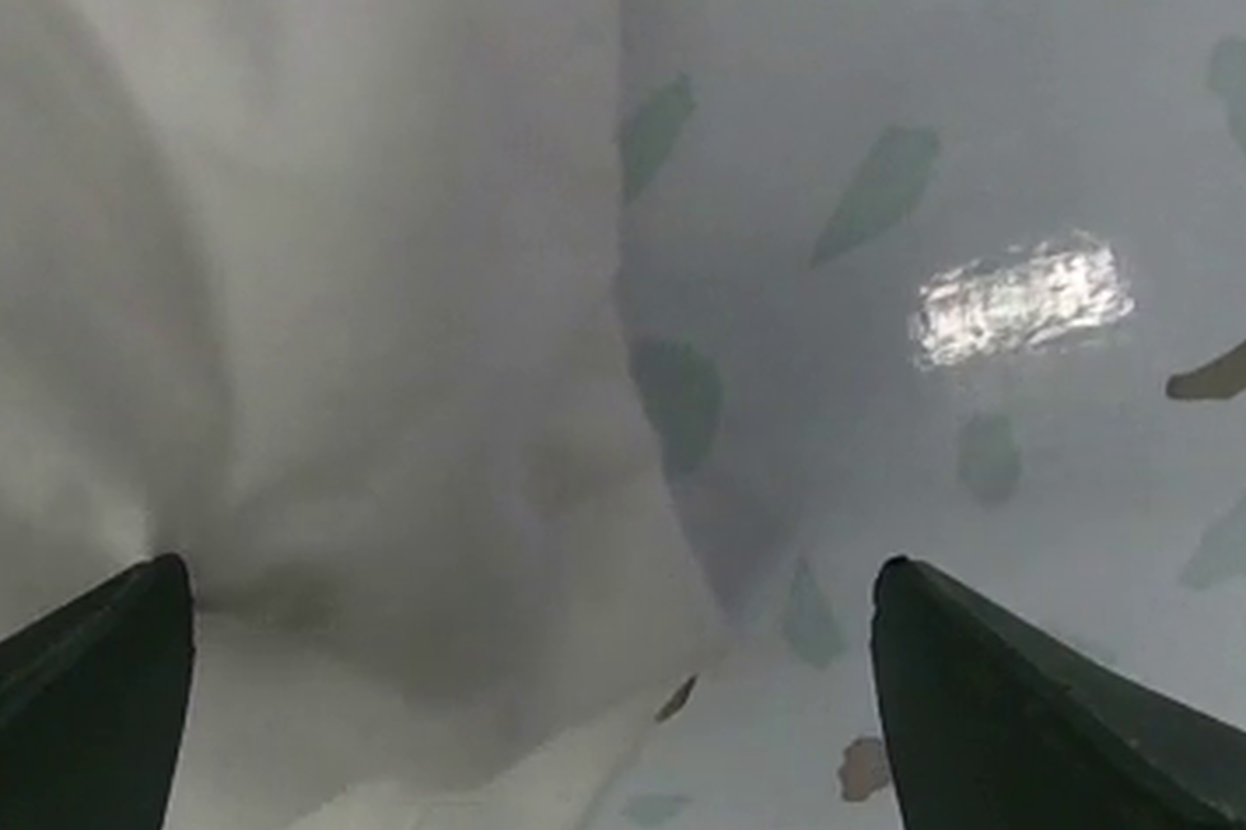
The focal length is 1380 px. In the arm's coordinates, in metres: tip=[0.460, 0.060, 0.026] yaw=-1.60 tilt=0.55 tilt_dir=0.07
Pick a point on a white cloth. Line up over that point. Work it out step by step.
White cloth: at (5, 26)
Going straight down, the gripper lands at: (539, 536)
Offset right in the picture ≈ -0.056 m
Offset up in the picture ≈ 0.059 m
Picture right, in the arm's axes = (cos(yaw), sin(yaw)) = (cos(-1.60), sin(-1.60)) = (-0.029, -1.000)
Picture up, in the arm's axes = (-sin(yaw), cos(yaw)) = (1.000, -0.029)
Move = offset right × picture right + offset up × picture up = -0.056 × (-0.029, -1.000) + 0.059 × (1.000, -0.029) = (0.061, 0.054) m
New position = tip + move = (0.460, 0.060) + (0.061, 0.054) = (0.521, 0.114) m
Length of the move = √(0.061² + 0.054²) = 0.081 m
Lined up to begin with (within 0.02 m)? 0.081 ≥ 0.02, so no
